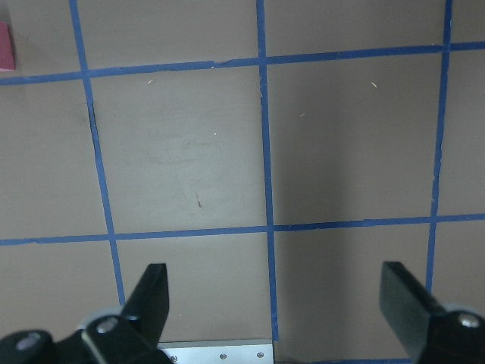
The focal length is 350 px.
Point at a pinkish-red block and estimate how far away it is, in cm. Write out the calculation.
Pixel: (7, 64)
Edge pixels: (7, 26), (7, 70)
Size in pixels = 70 - 26 = 44 px
True size ~ 5.8 cm
Distance from the camera = focal length * true size / size in pixels = 350 * 5.8 / 44 = 46.1 cm
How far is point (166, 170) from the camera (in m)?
0.510
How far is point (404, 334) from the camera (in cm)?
12.1
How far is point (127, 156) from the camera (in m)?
0.506
